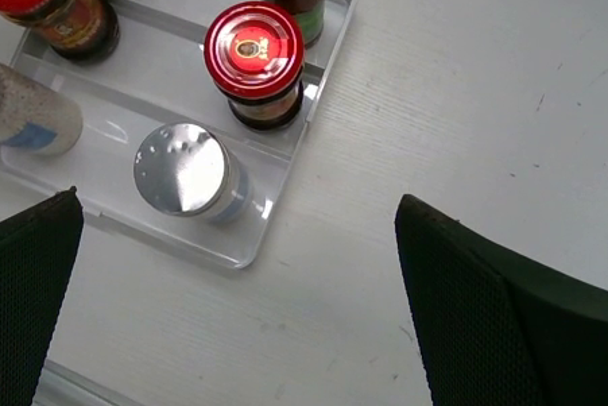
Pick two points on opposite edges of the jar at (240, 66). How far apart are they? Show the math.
Real span ≈ 6.3 cm
Edges: (206, 66), (302, 66)
Span in the image = 302 - 206 = 96 px
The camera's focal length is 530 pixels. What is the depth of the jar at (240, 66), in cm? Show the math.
Distance = focal length × real span / span in the image = 530 × 6.3 / 96 = 34.8 cm
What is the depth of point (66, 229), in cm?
13.9
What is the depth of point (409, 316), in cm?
43.9
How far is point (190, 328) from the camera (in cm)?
45.4
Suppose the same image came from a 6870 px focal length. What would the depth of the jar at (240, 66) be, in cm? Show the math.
Distance = focal length × real span / span in the image = 6870 × 6.3 / 96 = 450.8 cm
